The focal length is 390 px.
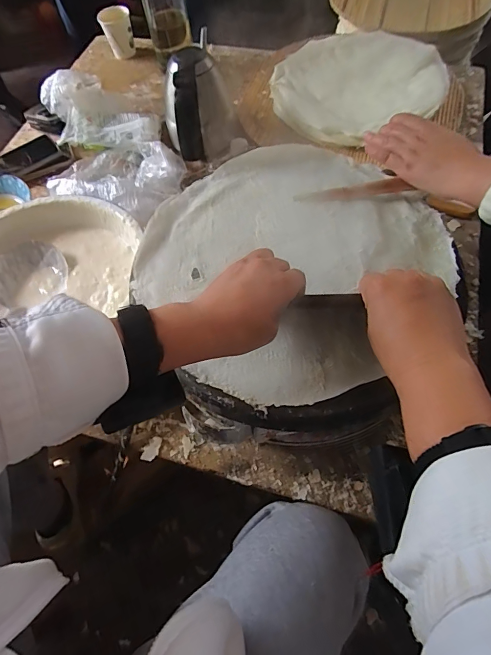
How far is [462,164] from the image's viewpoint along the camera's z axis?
16.59 inches

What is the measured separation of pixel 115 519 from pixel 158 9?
111.5cm

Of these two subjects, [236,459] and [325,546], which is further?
[236,459]

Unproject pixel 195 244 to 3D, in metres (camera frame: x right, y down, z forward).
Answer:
(-0.060, -0.101, 0.472)

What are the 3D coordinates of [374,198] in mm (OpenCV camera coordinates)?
(158, -159, 482)

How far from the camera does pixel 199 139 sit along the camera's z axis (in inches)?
29.83

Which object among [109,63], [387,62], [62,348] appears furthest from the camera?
[109,63]

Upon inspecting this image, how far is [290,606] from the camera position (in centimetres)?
37.3

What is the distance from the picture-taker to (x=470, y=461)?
20.9 cm

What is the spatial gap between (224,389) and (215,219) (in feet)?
0.729

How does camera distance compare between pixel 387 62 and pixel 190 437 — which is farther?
pixel 387 62

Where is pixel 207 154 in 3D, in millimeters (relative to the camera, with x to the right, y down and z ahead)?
(-77, -344, 782)

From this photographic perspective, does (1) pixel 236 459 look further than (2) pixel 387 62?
No

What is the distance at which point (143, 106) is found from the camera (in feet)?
2.832

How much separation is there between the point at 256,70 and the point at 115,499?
997 mm

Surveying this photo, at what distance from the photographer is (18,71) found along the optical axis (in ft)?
5.730

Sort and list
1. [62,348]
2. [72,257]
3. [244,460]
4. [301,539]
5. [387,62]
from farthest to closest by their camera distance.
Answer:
[387,62] → [72,257] → [244,460] → [301,539] → [62,348]

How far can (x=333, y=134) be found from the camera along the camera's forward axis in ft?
2.365

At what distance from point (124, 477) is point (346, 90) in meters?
0.943

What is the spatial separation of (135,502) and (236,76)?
3.224 ft

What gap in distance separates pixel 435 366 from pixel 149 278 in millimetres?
318

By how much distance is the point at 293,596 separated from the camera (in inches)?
14.84

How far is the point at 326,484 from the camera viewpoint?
474 mm
